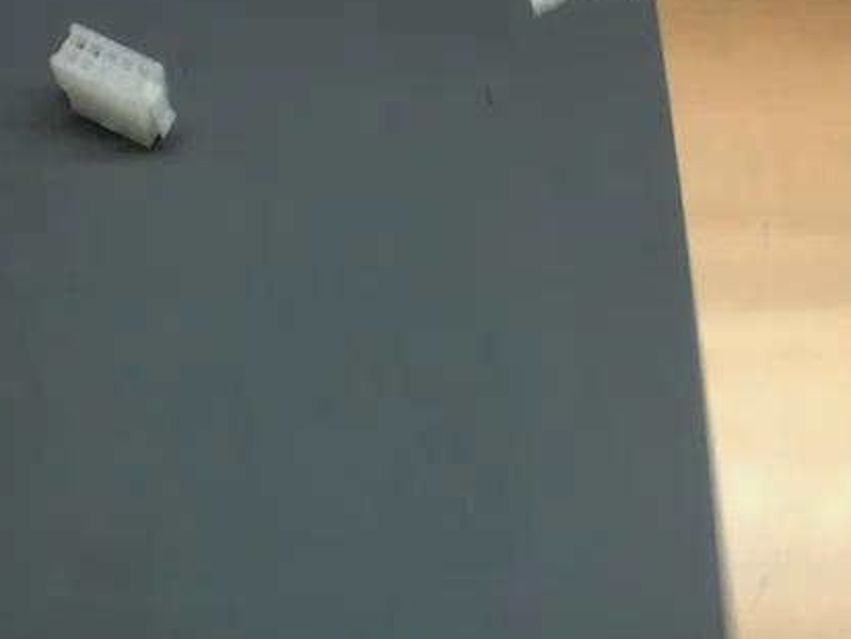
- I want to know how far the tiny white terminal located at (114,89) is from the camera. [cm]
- The tiny white terminal located at (114,89) sits about 30.5 centimeters away.
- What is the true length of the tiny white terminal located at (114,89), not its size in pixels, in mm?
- 32 millimeters or so.
